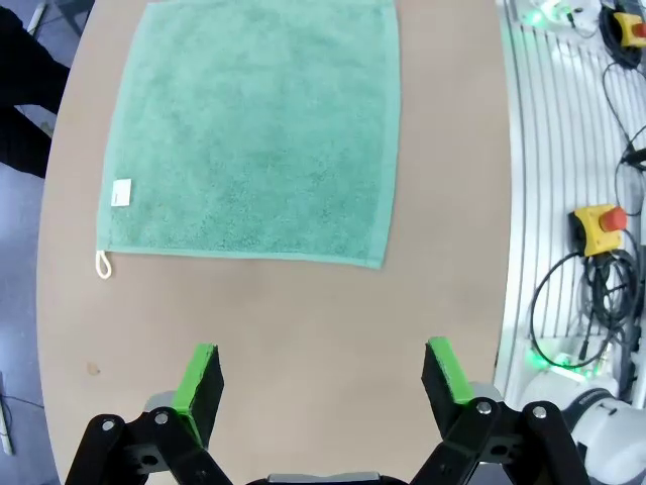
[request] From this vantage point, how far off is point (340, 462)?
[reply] 15.4 inches.
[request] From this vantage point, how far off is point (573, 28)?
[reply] 19.8 inches.
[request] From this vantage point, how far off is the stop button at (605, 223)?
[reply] 18.3 inches.
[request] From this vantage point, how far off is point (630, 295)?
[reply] 20.5 inches.
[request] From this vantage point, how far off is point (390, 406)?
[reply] 15.5 inches.
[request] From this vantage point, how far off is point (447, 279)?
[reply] 15.6 inches.
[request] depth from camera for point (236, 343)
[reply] 15.4 inches.
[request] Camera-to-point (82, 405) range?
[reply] 15.1 inches.
